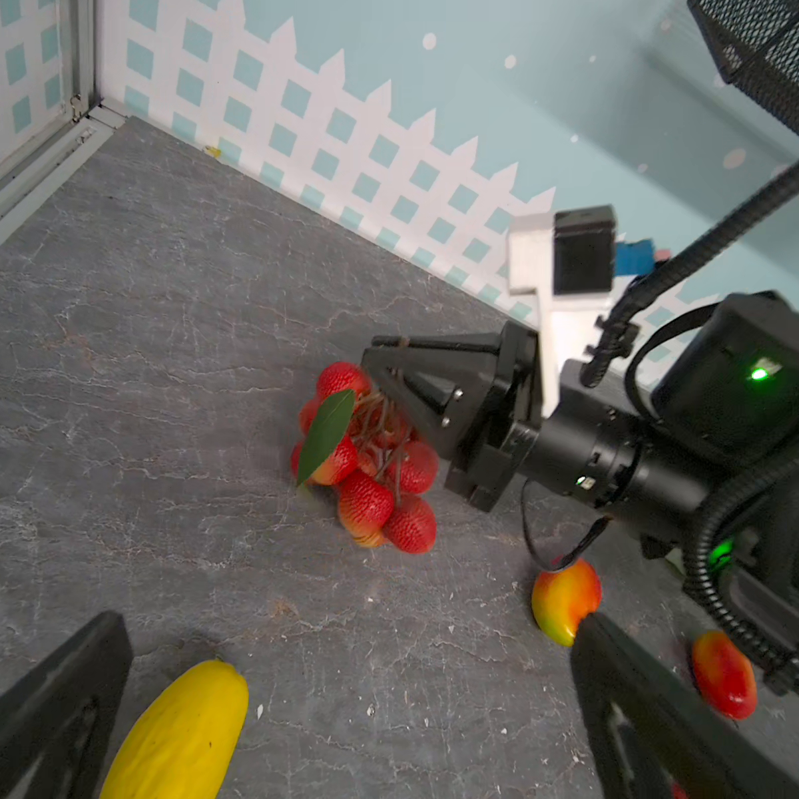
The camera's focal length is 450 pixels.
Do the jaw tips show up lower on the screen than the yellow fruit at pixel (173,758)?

no

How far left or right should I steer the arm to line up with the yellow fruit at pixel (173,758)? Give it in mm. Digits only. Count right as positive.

-85

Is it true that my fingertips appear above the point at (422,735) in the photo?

yes

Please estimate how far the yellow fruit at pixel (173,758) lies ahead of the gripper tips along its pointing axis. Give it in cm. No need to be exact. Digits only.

6

